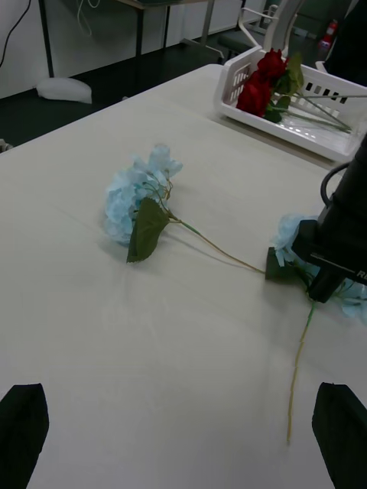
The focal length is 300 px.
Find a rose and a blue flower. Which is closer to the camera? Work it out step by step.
Rose: at (255, 95), depth ~ 70.4 cm
Blue flower: at (125, 194), depth ~ 39.7 cm
Comparison: 39.7 < 70.4
Closer to the camera: blue flower
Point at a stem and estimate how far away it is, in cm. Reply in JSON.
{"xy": [305, 331], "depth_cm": 38.5}
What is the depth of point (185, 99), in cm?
80.1
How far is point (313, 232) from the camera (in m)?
0.336
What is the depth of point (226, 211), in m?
0.519
